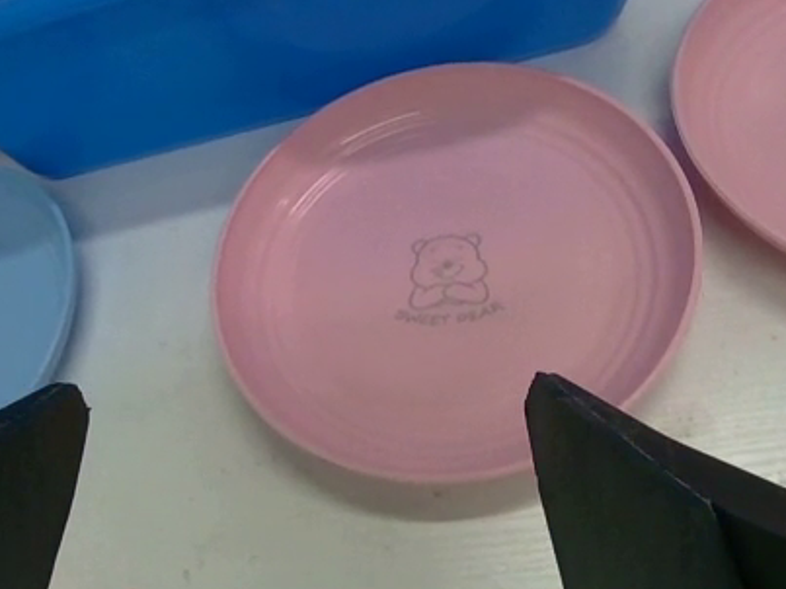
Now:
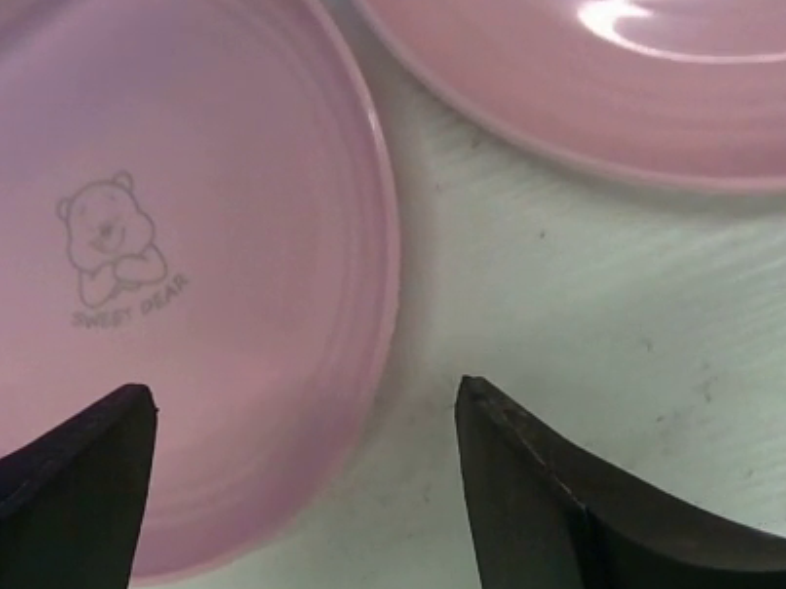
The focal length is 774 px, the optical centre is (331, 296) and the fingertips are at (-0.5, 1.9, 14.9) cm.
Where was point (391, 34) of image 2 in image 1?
[716, 178]
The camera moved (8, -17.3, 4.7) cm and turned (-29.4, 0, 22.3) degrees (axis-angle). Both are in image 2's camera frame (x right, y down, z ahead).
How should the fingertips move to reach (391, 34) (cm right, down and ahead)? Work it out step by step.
Same point in image 1: (716, 178)
Lens distortion: small
Corrected for the turn = (716, 178) rotated by (29.4, 0, -22.3) degrees = (649, -508)
Disparity in y = -508 - 34 = -542 px
Pixels from centre = -508 - 296 = -804 px
Depth = (focal length * move down - pixels from centre * move ahead) / disparity = (774 * (-17.3) - (-804) * 4.7) / (-542) = (-13390.2 - (-3778.8)) / (-542) = -9611.4 / (-542) = 17.7 cm
Right of the camera = (x - centre x) * depth / focal length = (391 - 331) * 17.7 / 774 = 1.4 cm
Down from the camera = (y - centre y) * depth / focal length = (34 - 296) * 17.7 / 774 = -6.0 cm
Offset = (right, down, depth) - fingertips = (1.4, -6.0, 17.7) - (-0.5, 1.9, 14.9) = (1.9, -7.9, 2.8) cm
Would the fingertips close on that exact spot? no
